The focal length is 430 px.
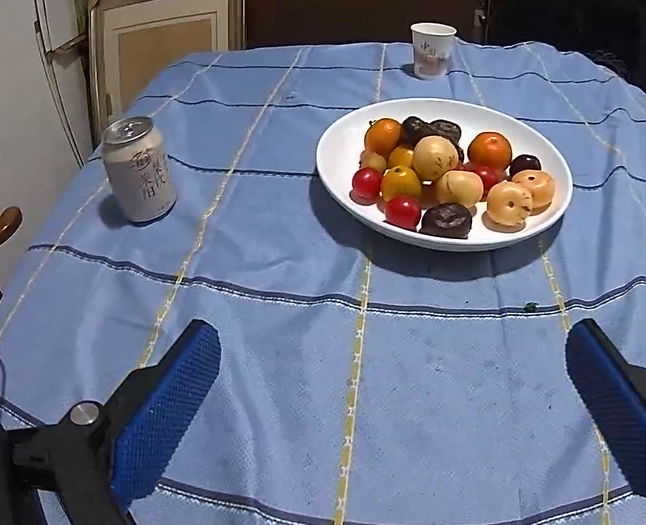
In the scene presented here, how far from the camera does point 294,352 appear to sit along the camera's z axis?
29.2cm

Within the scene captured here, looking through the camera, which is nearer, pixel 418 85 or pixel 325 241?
pixel 325 241

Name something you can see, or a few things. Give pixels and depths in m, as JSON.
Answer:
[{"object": "fruits", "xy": [447, 177], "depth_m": 0.353}, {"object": "blue checked tablecloth", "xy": [274, 304], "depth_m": 0.323}]

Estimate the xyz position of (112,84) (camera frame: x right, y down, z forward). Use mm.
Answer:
(-845, -644, 1400)

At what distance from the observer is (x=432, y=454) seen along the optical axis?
0.759 feet

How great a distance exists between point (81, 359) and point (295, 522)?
0.20m

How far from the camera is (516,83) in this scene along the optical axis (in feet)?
1.99

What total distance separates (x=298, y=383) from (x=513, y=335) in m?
0.16

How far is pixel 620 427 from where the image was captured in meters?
0.07

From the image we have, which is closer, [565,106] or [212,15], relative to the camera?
[565,106]

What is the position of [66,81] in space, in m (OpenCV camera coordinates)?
(-1.022, -0.637, 1.316)

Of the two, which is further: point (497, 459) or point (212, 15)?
point (212, 15)

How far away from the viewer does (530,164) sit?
378 mm

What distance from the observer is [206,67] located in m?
0.70

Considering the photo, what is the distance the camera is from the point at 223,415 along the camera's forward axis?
258 millimetres

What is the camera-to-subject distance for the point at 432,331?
29.8cm

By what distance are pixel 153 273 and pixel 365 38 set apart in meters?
1.30

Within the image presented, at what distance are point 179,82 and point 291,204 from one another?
0.39 meters
